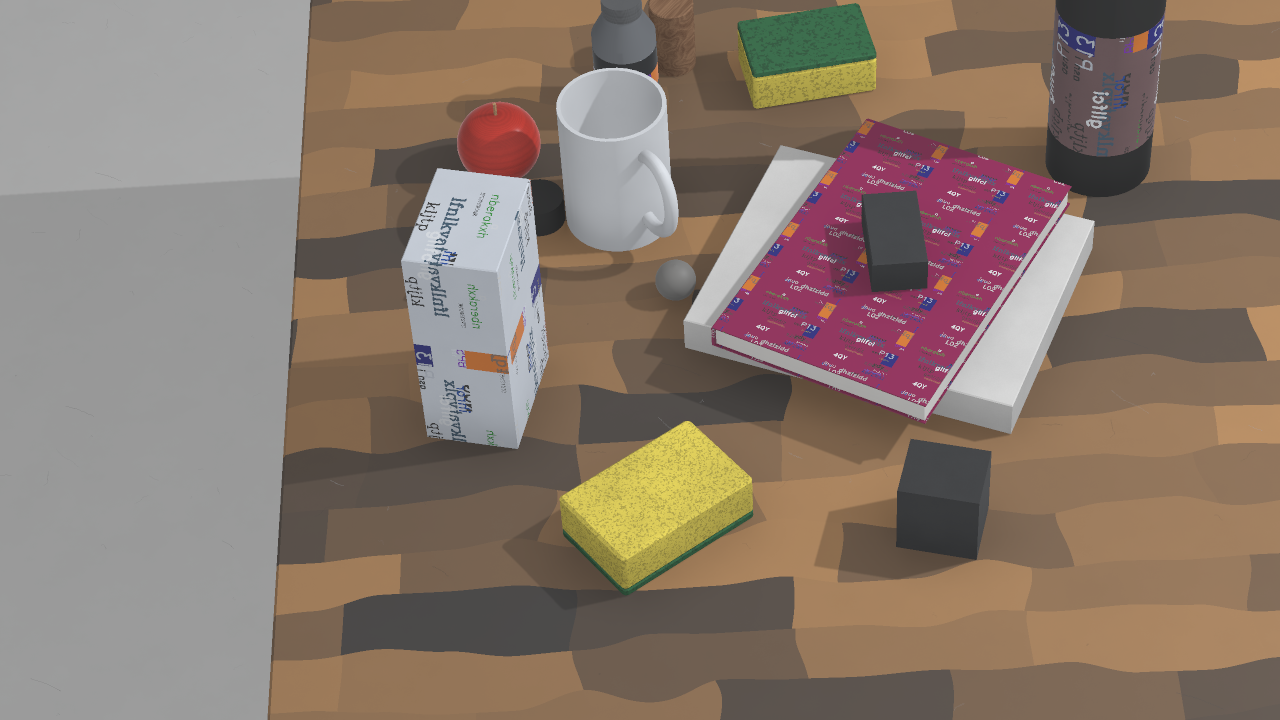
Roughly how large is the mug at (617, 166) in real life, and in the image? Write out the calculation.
True span ≈ 13.1 cm
Edges: (608, 68), (625, 250)
Span in pixels = √((625 − 608)² + (250 − 68)²) = 183 px
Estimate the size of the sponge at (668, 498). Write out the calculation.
True span ≈ 11.5 cm
Edges: (582, 553), (731, 460)
Span in pixels = √((731 − 582)² + (553 − 460)²) = 176 px
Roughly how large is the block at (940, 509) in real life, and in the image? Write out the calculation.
True span ≈ 7.1 cm
Edges: (934, 552), (951, 445)
Span in pixels = √((951 − 934)² + (552 − 445)²) = 108 px
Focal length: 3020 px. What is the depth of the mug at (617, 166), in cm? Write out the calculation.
Depth = focal length × true span ÷ span in pixels = 3020 × 13.1 ÷ 183 = 216.2 cm
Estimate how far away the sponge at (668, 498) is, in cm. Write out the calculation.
Depth = focal length × true span ÷ span in pixels = 3020 × 11.5 ÷ 176 = 197.3 cm
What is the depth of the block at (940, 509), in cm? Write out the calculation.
Depth = focal length × true span ÷ span in pixels = 3020 × 7.1 ÷ 108 = 198.5 cm
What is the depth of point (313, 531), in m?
2.004
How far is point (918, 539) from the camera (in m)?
1.958
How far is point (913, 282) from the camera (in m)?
2.059
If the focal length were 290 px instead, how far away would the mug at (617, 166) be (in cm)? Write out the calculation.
Depth = focal length × true span ÷ span in pixels = 290 × 13.1 ÷ 183 = 20.8 cm
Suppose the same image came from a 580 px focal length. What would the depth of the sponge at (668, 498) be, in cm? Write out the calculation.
Depth = focal length × true span ÷ span in pixels = 580 × 11.5 ÷ 176 = 37.9 cm
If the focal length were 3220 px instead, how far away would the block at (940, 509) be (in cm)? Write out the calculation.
Depth = focal length × true span ÷ span in pixels = 3220 × 7.1 ÷ 108 = 211.7 cm
